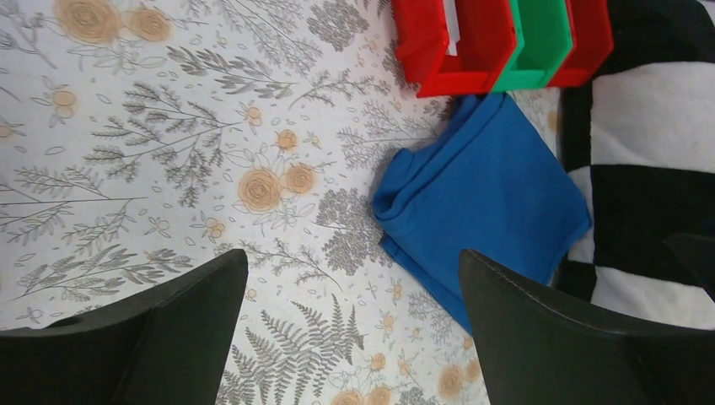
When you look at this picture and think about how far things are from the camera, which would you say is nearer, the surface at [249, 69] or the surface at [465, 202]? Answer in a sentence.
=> Measured from the camera, the closer of the surface at [249, 69] and the surface at [465, 202] is the surface at [249, 69].
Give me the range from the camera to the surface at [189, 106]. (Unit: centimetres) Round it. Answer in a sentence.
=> The depth of the surface at [189, 106] is 30 cm.
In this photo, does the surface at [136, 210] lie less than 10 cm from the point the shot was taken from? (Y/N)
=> N
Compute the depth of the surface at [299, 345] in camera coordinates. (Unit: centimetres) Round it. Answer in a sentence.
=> Measured from the camera, the surface at [299, 345] is 35 cm away.
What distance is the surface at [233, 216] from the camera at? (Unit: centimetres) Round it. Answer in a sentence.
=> In this image, the depth of the surface at [233, 216] is roughly 32 cm.
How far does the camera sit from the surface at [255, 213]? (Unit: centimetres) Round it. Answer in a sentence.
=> In camera coordinates, the surface at [255, 213] has a depth of 33 cm.
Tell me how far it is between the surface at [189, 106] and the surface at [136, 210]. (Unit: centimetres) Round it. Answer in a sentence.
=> Between the surface at [189, 106] and the surface at [136, 210], the distance is 10 cm.
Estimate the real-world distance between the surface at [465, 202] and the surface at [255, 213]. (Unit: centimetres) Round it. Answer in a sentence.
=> Taking depth into account, the surface at [465, 202] and the surface at [255, 213] are 24 cm apart.
